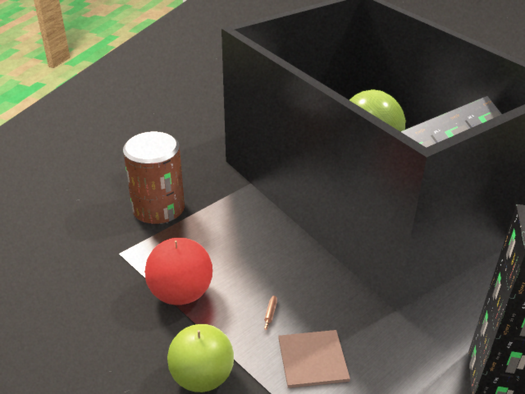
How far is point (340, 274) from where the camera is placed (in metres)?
0.792

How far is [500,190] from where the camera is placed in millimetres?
741

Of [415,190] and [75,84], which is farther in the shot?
[75,84]

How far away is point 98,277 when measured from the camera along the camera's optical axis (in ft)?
2.582

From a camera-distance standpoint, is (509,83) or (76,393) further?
(509,83)

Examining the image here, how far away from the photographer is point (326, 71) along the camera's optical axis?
100.1 cm

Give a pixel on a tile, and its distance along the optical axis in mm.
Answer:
(312, 359), 682 mm

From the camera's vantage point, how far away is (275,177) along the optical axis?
876 mm

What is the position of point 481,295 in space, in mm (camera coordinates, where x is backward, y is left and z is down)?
(-765, -268, 121)

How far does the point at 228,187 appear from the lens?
36.98 inches

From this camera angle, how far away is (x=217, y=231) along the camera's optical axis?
2.807 feet

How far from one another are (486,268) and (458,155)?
0.225 meters

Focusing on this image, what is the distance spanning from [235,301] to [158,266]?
4.21 inches

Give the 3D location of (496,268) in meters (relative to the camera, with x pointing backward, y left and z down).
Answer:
(-0.613, -0.230, 0.070)

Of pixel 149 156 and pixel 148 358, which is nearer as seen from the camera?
pixel 148 358

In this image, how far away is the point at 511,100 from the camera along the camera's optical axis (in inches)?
31.59

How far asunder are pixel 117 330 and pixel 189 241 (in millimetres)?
130

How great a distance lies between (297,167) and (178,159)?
0.159 meters
